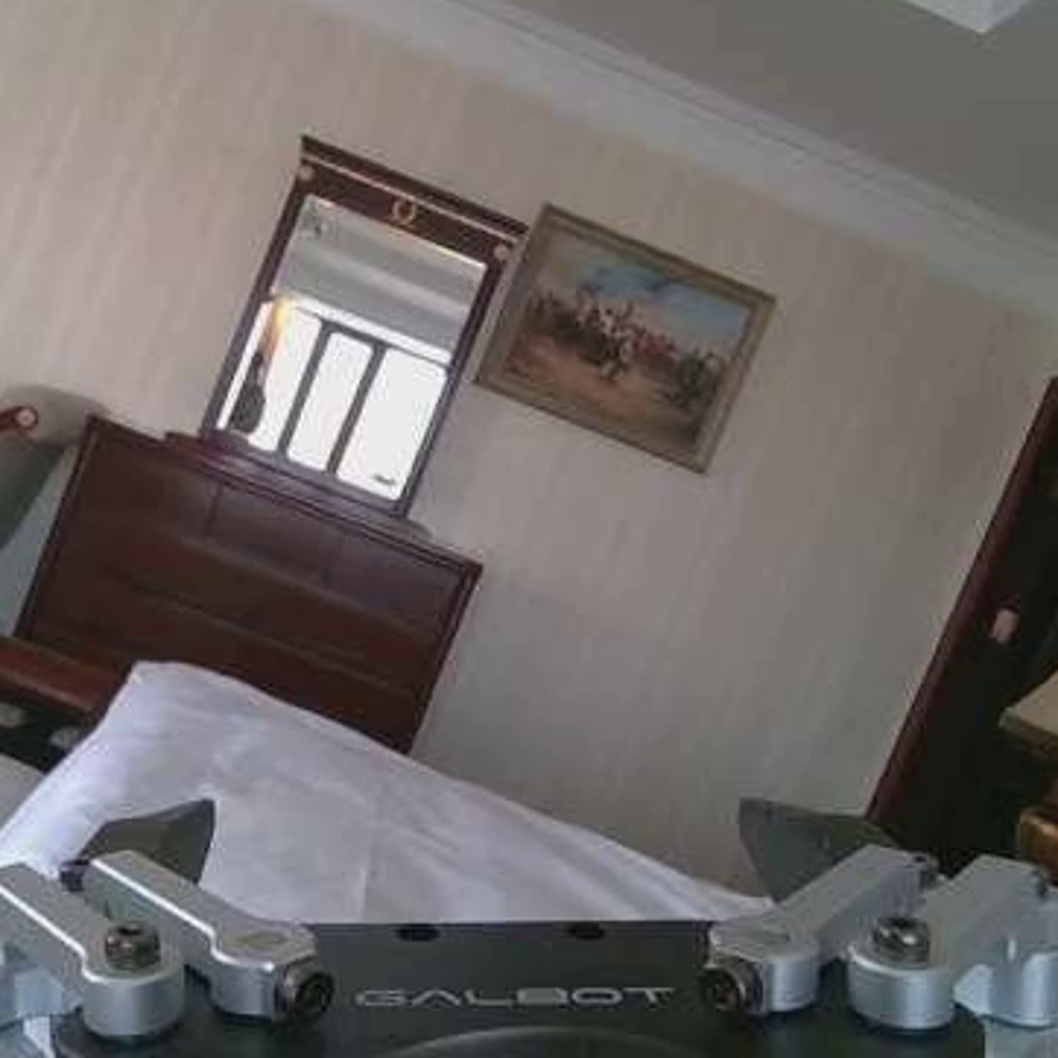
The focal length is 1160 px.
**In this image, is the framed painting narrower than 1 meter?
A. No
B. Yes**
B

